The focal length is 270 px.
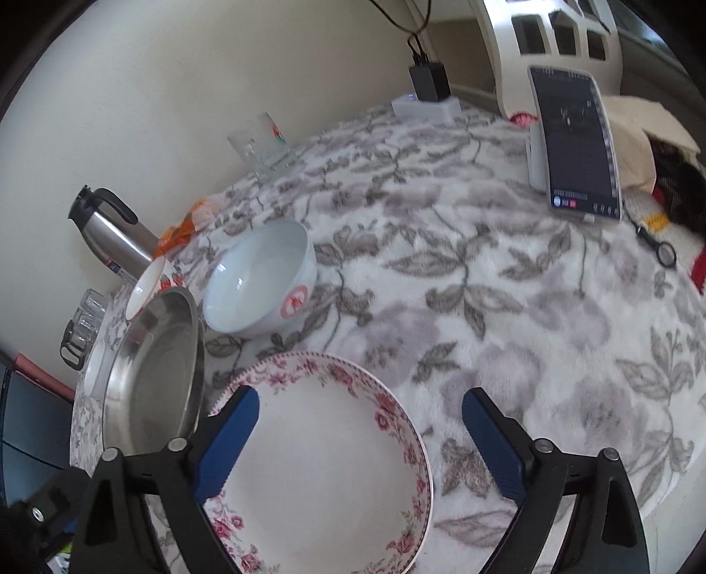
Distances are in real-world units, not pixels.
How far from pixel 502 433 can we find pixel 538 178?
22.1 centimetres

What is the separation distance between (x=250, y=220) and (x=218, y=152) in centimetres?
29.6

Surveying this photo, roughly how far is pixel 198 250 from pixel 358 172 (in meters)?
0.294

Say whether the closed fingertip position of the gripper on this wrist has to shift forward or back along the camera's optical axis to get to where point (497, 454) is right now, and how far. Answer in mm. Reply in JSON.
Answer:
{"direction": "back", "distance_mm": 55}

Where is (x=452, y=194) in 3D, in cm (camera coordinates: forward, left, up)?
(23.5, -9.1, 11.4)

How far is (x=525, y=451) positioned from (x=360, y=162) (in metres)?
0.368

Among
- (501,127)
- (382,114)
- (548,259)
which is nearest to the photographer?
(548,259)

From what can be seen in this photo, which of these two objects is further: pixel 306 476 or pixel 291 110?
pixel 291 110

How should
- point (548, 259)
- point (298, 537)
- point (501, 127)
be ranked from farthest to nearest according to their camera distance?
point (501, 127)
point (548, 259)
point (298, 537)

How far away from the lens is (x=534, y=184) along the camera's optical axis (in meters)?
0.200

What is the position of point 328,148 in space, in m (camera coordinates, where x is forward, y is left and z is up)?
(0.403, 0.051, 0.279)

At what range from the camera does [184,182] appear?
494 mm

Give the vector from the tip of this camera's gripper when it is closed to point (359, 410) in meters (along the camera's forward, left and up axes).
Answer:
(0.038, 0.000, -0.027)

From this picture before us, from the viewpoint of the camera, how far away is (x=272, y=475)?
0.552 ft

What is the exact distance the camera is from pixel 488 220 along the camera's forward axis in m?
0.205

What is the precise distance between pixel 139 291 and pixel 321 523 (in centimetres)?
42.9

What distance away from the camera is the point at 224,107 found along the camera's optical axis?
397 mm

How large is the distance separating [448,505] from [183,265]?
498 mm

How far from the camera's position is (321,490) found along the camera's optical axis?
0.152 meters

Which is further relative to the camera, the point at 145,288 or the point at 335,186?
the point at 145,288

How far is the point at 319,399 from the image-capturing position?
0.183 m

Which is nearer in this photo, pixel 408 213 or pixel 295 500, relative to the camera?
pixel 295 500

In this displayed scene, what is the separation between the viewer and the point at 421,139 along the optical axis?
0.315 m

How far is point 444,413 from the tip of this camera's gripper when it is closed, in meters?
0.062

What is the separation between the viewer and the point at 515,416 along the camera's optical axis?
13.3 centimetres

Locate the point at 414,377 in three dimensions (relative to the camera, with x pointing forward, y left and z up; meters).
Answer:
(0.171, -0.037, -0.043)

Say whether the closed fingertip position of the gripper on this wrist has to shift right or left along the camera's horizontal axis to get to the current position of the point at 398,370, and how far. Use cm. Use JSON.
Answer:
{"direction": "right", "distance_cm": 2.6}
